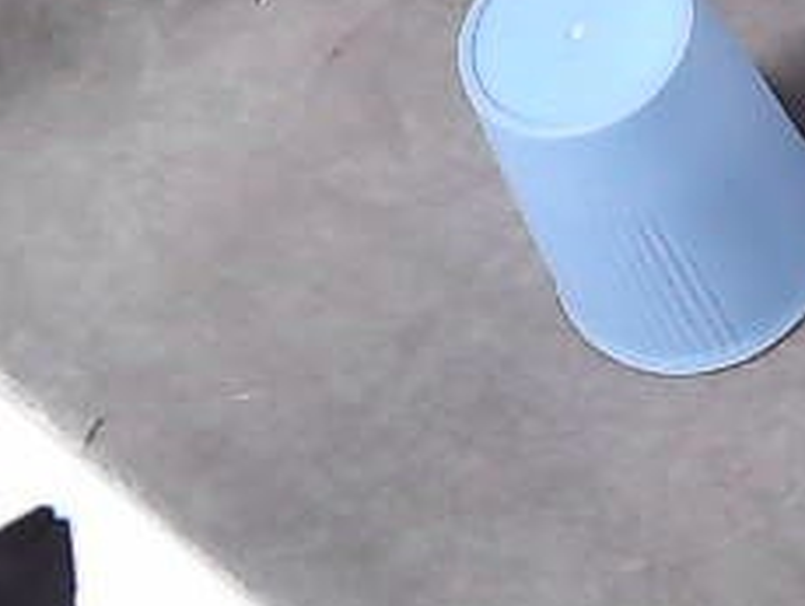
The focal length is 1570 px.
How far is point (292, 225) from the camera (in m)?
0.490
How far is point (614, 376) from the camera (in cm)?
43.2
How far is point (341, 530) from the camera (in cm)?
43.5
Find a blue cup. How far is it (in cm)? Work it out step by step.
Location: (677, 204)
Edges: (523, 211), (768, 89)
Apparent size = sqrt((768 - 523)**2 + (211 - 89)**2) = 274 px
True size ~ 6.6 cm
Distance from the camera = focal length * true size / apparent size = 1570 * 6.6 / 274 = 37.8 cm
